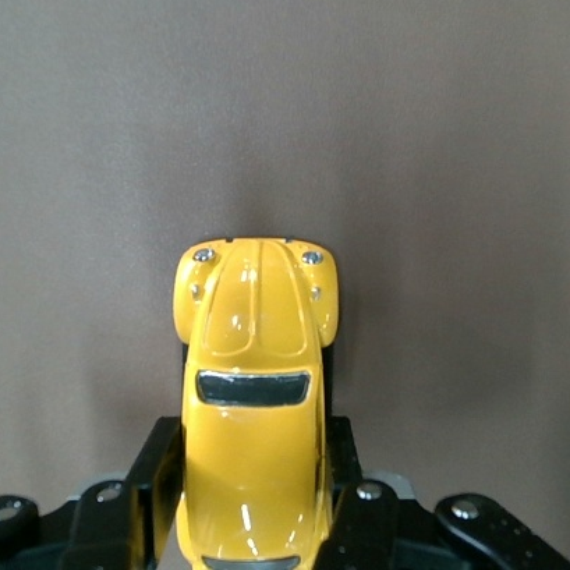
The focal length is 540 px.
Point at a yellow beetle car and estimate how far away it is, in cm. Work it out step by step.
Location: (255, 298)
Opposite edges: (183, 404), (324, 404)
Size in the image = 324 - 183 = 141 px
Actual size ≈ 3.7 cm
Distance = focal length * actual size / size in the image = 540 * 3.7 / 141 = 14.2 cm
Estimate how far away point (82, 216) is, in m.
0.168
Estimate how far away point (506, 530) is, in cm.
10.1
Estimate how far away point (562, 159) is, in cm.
16.9
